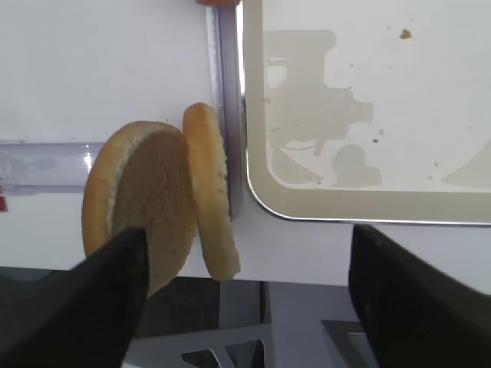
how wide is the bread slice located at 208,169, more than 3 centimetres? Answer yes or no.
No.

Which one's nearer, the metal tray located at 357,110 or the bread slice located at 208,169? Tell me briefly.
I'd say the bread slice.

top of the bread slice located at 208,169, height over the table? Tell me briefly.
Its top is 8.9 centimetres up.

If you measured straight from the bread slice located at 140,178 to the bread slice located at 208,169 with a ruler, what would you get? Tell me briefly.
Somewhere around 4.0 centimetres.

